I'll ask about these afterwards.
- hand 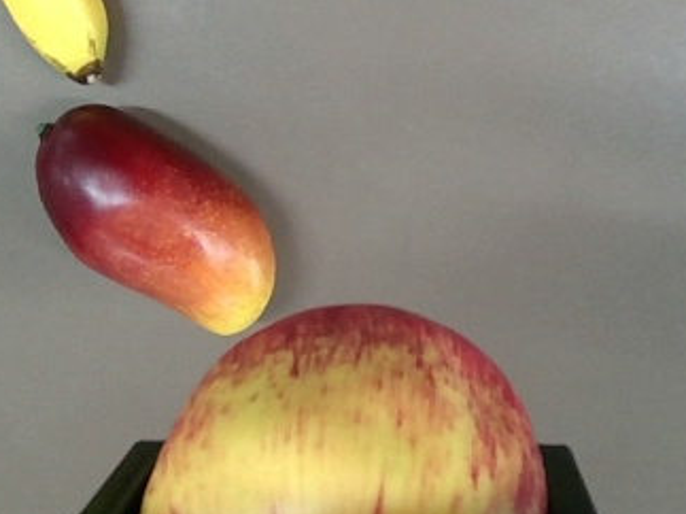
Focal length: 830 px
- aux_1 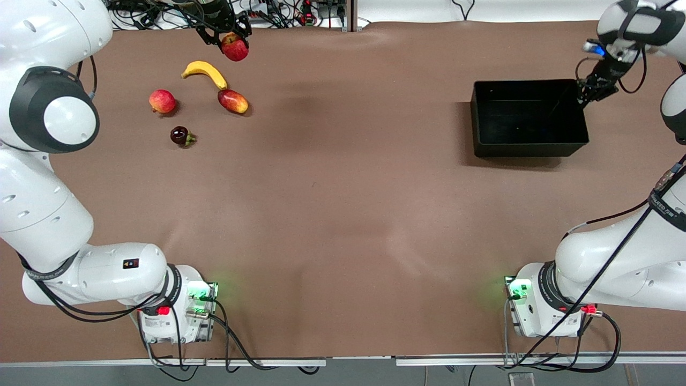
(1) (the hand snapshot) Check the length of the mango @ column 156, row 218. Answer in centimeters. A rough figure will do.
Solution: 12 cm.
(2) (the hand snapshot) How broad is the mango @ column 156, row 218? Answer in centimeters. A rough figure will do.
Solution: 6 cm.
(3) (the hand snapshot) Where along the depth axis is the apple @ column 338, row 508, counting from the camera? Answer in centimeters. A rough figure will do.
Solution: 11 cm.
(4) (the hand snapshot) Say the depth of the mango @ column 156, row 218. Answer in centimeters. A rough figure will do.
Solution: 34 cm.
